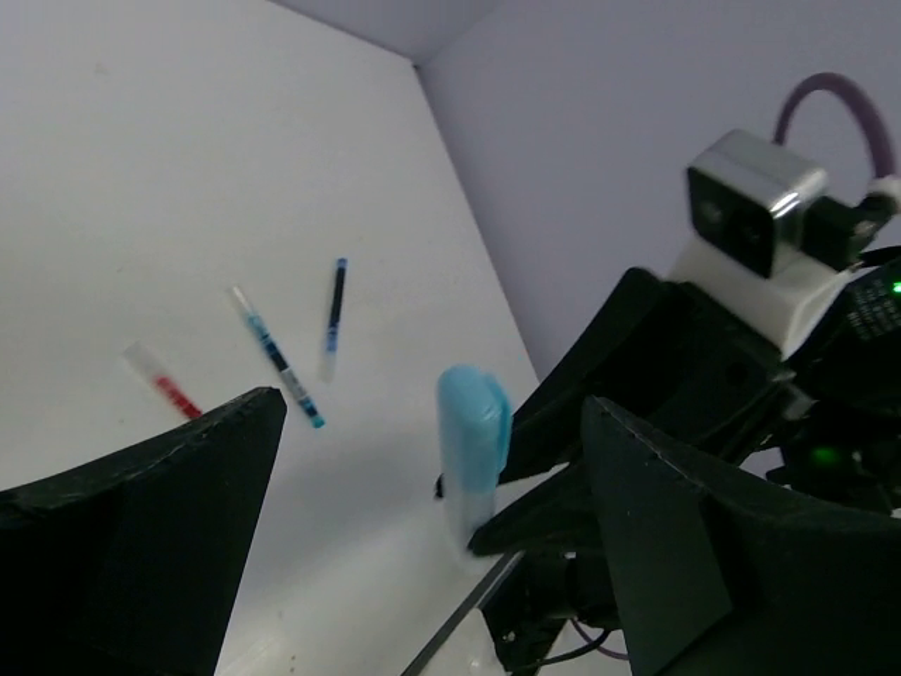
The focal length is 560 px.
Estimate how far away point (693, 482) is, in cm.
8.5
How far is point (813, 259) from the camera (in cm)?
19.6
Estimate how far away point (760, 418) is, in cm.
20.0
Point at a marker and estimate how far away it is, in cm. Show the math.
Pixel: (255, 323)
Edge pixels: (233, 288), (320, 428)
Apparent span = sqrt((320 - 233)**2 + (428 - 288)**2) = 165 px
True span ~ 14.0 cm
Depth = focal length * true span / apparent span = 560 * 14.0 / 165 = 47.5 cm
